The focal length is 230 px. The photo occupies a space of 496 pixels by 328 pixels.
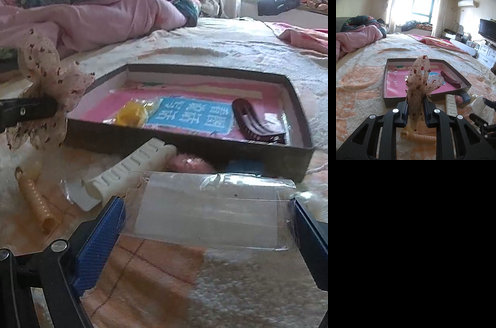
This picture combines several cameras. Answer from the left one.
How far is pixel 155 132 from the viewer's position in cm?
19.7

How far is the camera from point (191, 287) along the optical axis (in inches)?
4.86

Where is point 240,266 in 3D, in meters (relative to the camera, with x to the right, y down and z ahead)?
(0.045, 0.066, 0.127)

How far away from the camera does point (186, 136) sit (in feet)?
0.61

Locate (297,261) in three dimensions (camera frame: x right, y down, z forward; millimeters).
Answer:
(83, 67, 119)

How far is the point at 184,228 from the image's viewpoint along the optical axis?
104mm

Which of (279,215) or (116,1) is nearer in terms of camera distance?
(279,215)

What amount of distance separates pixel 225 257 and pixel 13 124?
179 mm

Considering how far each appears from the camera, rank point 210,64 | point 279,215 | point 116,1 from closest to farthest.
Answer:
point 279,215 < point 210,64 < point 116,1

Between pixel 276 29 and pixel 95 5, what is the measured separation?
3.076 ft

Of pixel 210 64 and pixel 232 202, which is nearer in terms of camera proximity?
pixel 232 202

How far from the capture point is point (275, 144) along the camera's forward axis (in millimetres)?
165

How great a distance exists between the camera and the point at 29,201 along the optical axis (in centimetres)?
18.1

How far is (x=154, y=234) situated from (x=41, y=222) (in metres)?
0.12

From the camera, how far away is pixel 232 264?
12.9 centimetres

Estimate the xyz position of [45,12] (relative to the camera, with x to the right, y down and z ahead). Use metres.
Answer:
(-0.491, -0.547, 0.630)

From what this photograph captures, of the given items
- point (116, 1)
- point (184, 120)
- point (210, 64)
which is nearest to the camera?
point (184, 120)

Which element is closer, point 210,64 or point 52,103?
point 52,103

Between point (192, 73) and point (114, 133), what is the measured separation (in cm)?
22.5

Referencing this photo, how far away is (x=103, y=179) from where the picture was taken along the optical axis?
163mm

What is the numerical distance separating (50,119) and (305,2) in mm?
3006

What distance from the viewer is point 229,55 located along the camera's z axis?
1.773 feet
